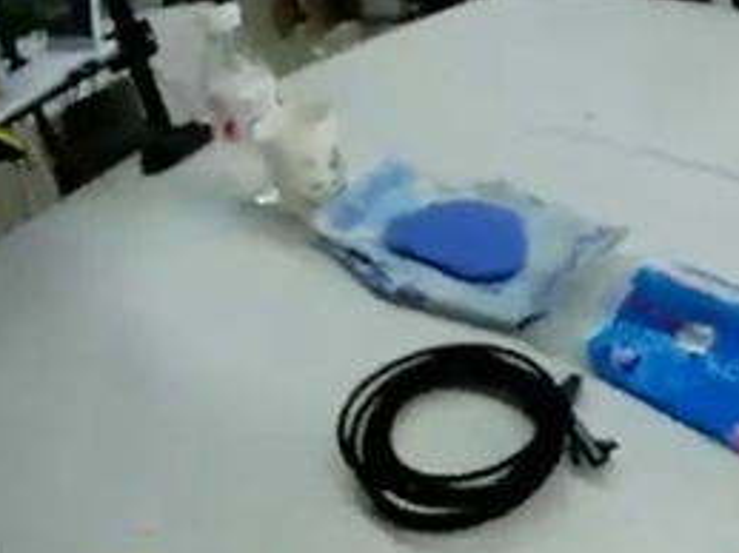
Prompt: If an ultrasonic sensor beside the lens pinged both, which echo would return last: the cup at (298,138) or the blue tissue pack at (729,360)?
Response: the cup

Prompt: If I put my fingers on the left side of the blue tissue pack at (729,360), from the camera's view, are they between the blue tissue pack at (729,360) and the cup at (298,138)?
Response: yes

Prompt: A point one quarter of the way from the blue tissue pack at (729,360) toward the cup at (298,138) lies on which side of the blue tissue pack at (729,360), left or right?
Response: left

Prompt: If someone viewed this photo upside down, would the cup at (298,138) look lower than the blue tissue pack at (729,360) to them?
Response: yes

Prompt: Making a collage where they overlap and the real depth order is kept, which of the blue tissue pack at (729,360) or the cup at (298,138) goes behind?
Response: the cup

